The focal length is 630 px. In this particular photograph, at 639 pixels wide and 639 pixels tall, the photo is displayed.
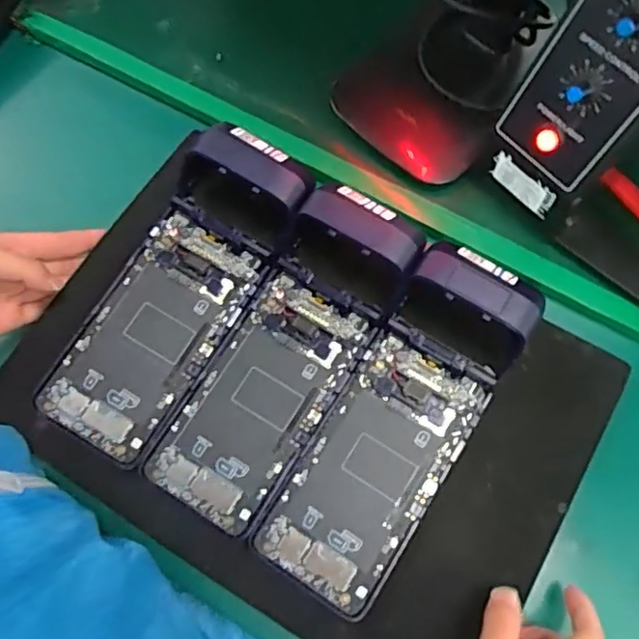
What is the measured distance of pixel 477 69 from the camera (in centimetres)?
45.3

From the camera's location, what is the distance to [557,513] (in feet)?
1.25

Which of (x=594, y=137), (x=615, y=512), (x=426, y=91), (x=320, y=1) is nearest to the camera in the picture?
(x=594, y=137)

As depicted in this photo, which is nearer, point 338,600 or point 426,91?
point 338,600

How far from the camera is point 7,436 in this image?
1.151 feet

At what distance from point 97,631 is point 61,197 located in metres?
0.35

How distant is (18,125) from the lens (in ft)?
1.69

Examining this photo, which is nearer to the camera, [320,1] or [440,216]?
[440,216]

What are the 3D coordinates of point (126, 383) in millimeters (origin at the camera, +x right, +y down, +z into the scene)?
(-121, 40, 397)

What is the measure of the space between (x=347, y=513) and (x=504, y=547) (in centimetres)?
9.5

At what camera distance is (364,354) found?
0.41 m

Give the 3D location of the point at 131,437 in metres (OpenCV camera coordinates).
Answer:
(-0.115, 0.073, 0.390)

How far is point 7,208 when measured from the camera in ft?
1.66

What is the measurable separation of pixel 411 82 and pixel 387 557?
322mm

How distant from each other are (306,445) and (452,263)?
0.14m

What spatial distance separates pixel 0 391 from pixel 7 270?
0.08 meters

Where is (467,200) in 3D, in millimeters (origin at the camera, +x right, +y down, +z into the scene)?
(103, -83, 442)

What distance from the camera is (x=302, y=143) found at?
1.512ft

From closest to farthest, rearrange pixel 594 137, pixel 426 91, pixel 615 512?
pixel 594 137 < pixel 615 512 < pixel 426 91

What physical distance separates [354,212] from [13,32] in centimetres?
33.6

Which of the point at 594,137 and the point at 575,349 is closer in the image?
the point at 594,137

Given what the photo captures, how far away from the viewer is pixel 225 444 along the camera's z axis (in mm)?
390

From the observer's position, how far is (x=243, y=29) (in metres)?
0.50
